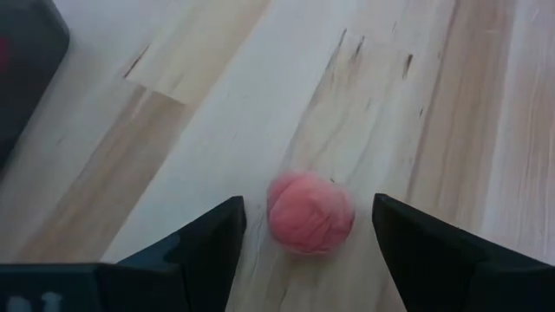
Query: How far away from the fingertips is the small pink round berry? Answer in m. Format: JSON
Result: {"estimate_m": 0.018}
